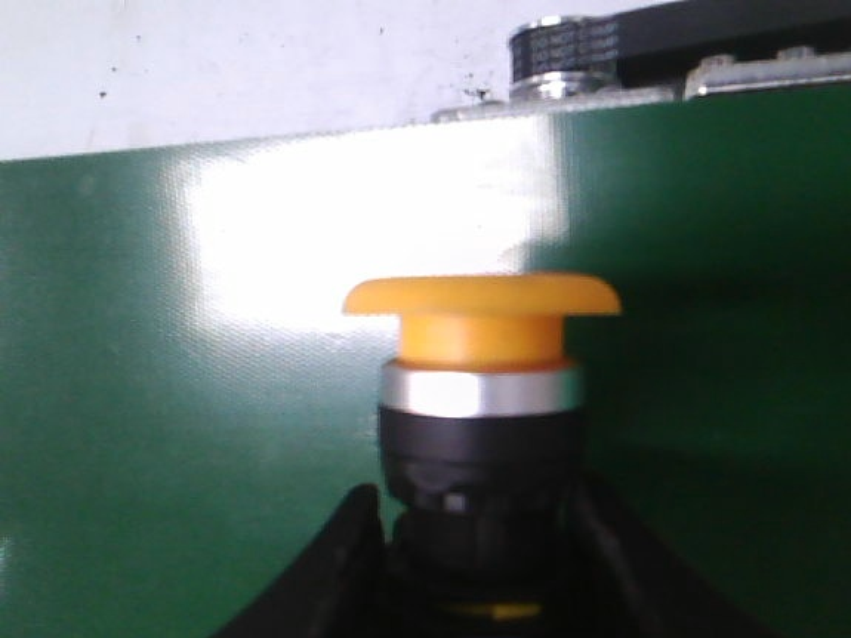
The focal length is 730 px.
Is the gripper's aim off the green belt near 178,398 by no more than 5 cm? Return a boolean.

False

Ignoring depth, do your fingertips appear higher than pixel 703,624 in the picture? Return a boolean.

True.

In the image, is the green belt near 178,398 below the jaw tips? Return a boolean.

False.

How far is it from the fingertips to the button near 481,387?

3.7 cm.

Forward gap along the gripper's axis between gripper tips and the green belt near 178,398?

About 5.2 cm along the axis.

